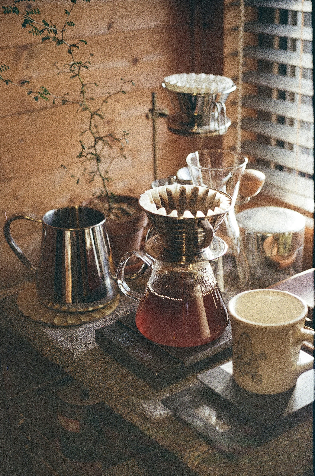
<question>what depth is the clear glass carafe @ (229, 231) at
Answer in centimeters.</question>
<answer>108.2</answer>
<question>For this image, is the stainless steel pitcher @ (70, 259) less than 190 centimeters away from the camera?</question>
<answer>Yes</answer>
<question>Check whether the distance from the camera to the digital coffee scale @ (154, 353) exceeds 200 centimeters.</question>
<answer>No</answer>
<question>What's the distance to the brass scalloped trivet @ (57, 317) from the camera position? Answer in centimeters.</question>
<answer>106.4</answer>
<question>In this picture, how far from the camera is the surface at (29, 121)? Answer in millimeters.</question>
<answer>1269</answer>
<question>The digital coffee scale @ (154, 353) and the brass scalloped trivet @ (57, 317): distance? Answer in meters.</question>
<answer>0.184</answer>
